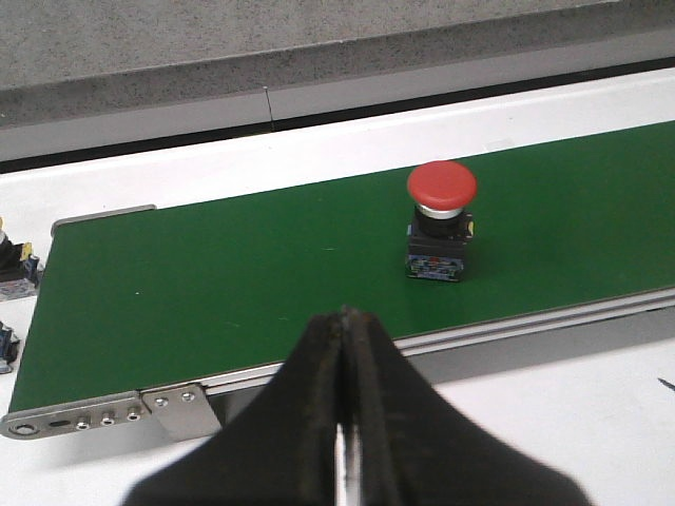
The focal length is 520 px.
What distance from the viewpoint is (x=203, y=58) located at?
0.494 meters

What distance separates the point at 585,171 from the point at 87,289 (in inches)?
14.58

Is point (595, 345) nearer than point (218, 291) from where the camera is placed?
No

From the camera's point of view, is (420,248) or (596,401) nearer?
(420,248)

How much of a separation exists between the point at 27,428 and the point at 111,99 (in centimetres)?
32.1

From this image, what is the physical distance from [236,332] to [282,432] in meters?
0.258

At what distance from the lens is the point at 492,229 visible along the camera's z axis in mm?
363

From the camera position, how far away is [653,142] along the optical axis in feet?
1.347

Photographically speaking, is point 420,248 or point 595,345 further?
point 595,345

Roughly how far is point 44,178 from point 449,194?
442mm

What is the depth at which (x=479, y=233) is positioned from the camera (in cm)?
36.1

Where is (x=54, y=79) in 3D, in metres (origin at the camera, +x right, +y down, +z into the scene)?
(-0.263, -0.139, 0.483)

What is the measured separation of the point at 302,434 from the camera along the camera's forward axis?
0.231 feet

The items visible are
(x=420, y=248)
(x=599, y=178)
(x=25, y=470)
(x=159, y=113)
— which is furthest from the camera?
(x=159, y=113)

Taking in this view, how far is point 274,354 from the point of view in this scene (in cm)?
30.9

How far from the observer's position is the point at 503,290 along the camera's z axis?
32.8 cm

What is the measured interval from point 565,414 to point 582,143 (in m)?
0.210

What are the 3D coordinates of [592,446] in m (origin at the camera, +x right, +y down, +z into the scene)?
(0.158, 0.135, 0.324)

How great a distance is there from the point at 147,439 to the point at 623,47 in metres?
0.600

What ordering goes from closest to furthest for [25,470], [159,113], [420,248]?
[420,248]
[25,470]
[159,113]

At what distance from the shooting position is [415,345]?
31.4 cm

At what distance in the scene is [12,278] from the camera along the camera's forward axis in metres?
0.419

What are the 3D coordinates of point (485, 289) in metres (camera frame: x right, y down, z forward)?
(0.094, 0.038, 0.329)
